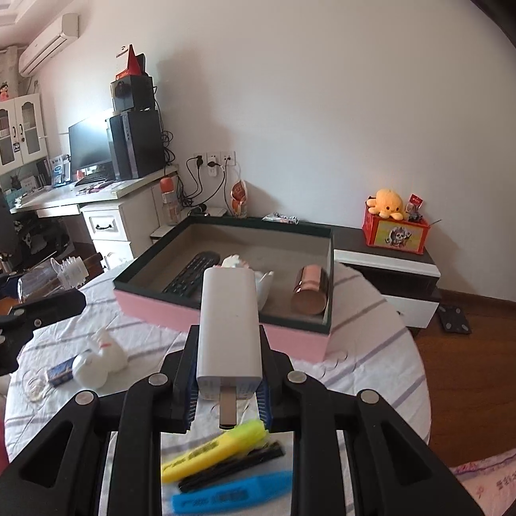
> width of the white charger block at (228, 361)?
about 2.2 cm
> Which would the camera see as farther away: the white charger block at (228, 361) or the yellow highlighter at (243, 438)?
the yellow highlighter
